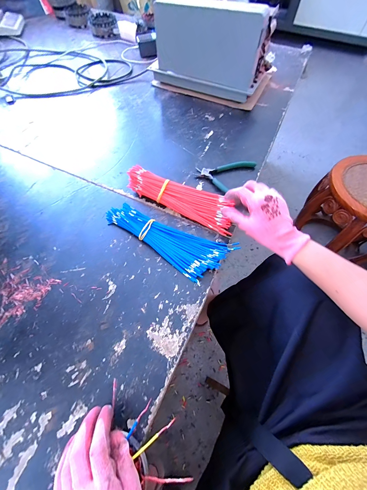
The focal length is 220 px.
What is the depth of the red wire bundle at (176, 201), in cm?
47.3
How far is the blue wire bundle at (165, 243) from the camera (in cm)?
44.3
